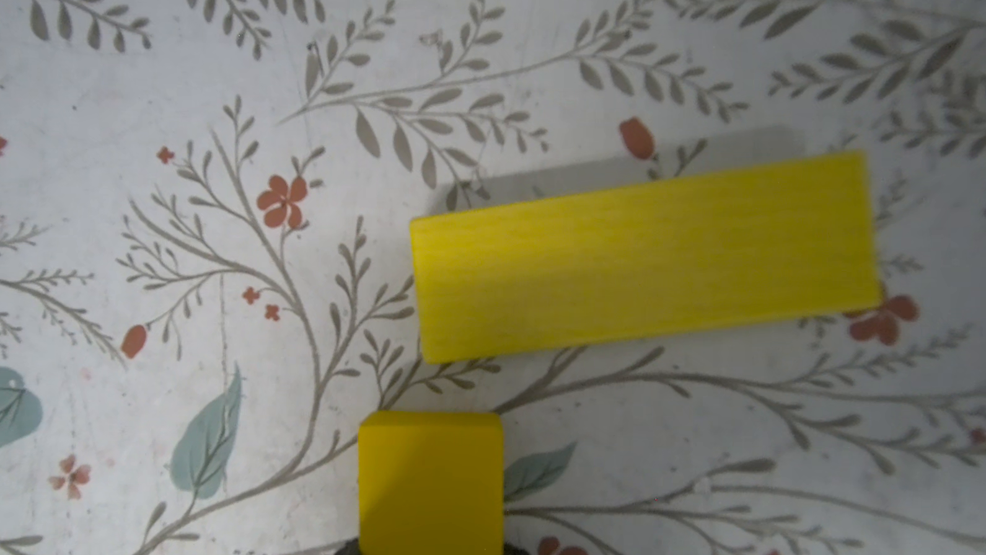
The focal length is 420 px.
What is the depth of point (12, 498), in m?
0.110
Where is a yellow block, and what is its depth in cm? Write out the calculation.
Pixel: (750, 244)
Endpoints: (417, 290), (872, 228)
Span in pixels = √((872 − 417)² + (290 − 228)²) = 459 px
Actual span ≈ 8.8 cm
Depth = focal length × actual span / span in pixels = 420 × 8.8 / 459 = 8.1 cm
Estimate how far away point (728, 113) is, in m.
0.095
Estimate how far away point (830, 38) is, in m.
0.093
